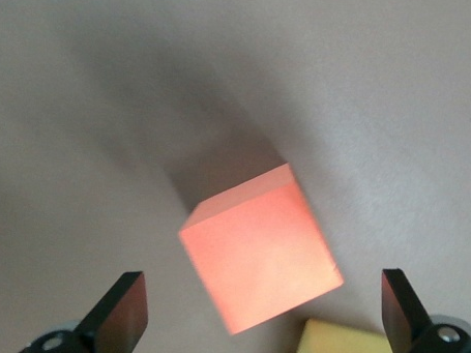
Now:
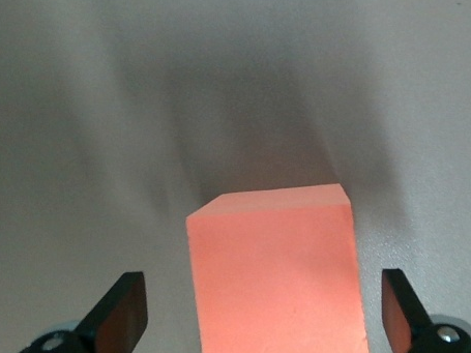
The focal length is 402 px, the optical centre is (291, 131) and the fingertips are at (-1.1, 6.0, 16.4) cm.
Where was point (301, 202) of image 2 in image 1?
[261, 190]
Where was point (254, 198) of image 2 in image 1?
[226, 198]
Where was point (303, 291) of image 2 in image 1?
[281, 253]
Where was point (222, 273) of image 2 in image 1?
[219, 261]
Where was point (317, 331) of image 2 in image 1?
[300, 276]
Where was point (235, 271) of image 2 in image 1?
[228, 256]
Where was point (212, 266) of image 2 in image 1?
[210, 259]
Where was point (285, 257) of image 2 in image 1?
[260, 233]
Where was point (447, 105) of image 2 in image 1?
[349, 75]
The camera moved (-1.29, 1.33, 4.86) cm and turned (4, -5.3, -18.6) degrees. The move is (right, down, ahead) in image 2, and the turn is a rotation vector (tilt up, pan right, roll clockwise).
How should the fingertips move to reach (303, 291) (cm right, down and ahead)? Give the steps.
Same point in image 1: (281, 253)
Lens distortion: small
Corrected for the turn = (281, 253) rotated by (-4, 5.3, 18.6) degrees = (274, 280)
Shift in x = 274 - 303 = -29 px
Pixels from centre = 274 - 291 = -17 px
Depth = (focal length * move right - pixels from centre * move ahead) / shift = (402 * (-1.29) - (-17) * 4.86) / (-29) = (-518.58 - (-82.62)) / (-29) = -435.96 / (-29) = 15.0 cm
Right of the camera = (x - centre x) * depth / focal length = (303 - 291) * 15.0 / 402 = 0.4 cm
Down from the camera = (y - centre y) * depth / focal length = (291 - 131) * 15.0 / 402 = 6.0 cm
From the fingertips = (right, down, depth) - fingertips = (0.4, 6.0, 15.0) - (-1.1, 6.0, 16.4) = (1.5, 0.0, -1.4) cm
Would closing now pinch that exact spot? yes
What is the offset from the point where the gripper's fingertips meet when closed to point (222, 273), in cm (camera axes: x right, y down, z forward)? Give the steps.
Same point in image 1: (219, 261)
Lens distortion: small
Corrected for the turn = (219, 261) rotated by (-4, 5.3, 18.6) degrees = (213, 265)
Shift in x = 213 - 222 = -9 px, too small to triangulate
Estimated depth ≈ 14.7 cm
Right of the camera = (x - centre x) * depth / focal length = (222 - 291) * 14.7 / 402 = -2.5 cm
Down from the camera = (y - centre y) * depth / focal length = (273 - 131) * 14.7 / 402 = 5.2 cm
From the fingertips = (right, down, depth) - fingertips = (-2.5, 5.2, 14.7) - (-1.1, 6.0, 16.4) = (-1.4, -0.8, -1.7) cm
Would closing now pinch that exact spot? yes
